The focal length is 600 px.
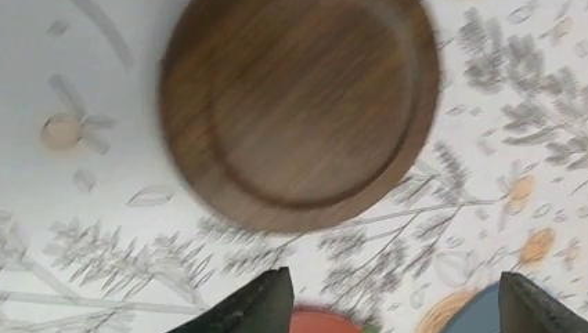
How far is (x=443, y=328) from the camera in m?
0.257

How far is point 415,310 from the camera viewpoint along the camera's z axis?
244 mm

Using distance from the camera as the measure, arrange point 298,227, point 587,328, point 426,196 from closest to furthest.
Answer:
point 587,328
point 298,227
point 426,196

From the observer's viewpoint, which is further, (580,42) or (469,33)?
(580,42)

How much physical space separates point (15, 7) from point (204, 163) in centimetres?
5.7

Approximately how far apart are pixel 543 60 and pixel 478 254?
0.282 feet

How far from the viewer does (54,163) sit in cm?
16.6

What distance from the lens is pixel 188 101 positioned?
0.540ft

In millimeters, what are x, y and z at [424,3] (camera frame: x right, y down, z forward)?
(40, -50, 180)

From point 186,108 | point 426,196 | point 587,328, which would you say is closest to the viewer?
point 587,328

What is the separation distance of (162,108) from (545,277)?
202mm

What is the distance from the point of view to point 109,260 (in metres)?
0.182

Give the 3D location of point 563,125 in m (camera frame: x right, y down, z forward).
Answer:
(0.113, -0.018, 0.237)

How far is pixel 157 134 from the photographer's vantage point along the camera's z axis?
0.567ft

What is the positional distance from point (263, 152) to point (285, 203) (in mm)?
19

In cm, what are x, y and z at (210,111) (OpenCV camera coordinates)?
(-2.2, -1.5, 17.0)

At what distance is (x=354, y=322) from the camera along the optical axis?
9.15 inches

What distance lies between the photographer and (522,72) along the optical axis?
0.216 metres

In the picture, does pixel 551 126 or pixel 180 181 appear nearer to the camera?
pixel 180 181

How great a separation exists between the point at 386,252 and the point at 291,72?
8.6cm

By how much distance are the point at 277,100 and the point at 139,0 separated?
43 mm

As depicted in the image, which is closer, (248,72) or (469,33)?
(248,72)

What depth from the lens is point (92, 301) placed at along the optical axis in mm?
185
